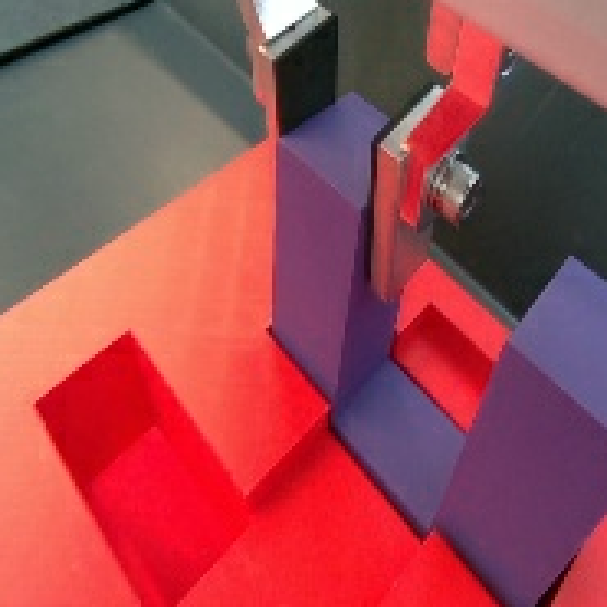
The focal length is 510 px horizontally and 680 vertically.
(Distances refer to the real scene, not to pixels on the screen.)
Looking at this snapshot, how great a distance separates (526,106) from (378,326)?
0.124 metres

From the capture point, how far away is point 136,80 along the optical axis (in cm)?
34.3

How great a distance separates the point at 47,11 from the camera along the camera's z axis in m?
0.359

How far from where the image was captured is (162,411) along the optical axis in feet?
0.616

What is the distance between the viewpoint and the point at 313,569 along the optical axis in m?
0.144

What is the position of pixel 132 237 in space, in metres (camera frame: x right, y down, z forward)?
(-0.064, -0.019, 0.196)

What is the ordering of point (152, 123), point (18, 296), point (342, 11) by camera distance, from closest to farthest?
point (18, 296) → point (342, 11) → point (152, 123)

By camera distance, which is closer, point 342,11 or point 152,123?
point 342,11

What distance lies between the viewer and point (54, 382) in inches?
6.38

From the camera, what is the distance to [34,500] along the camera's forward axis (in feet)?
0.466

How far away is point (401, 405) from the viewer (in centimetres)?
17.3

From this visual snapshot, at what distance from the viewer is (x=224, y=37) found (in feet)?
1.169

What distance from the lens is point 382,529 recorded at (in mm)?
150

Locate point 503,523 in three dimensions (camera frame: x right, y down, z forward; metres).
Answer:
(0.050, 0.041, 0.125)

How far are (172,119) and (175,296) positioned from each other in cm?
16.9

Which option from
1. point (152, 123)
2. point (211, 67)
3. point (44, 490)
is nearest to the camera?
point (44, 490)

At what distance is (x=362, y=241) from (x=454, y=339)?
67 mm

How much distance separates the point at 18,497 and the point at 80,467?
44 mm

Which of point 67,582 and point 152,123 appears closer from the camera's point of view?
point 67,582

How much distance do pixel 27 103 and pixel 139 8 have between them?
0.362ft

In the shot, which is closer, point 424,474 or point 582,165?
point 424,474

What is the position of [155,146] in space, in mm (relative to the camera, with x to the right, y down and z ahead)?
(-88, -70, 310)
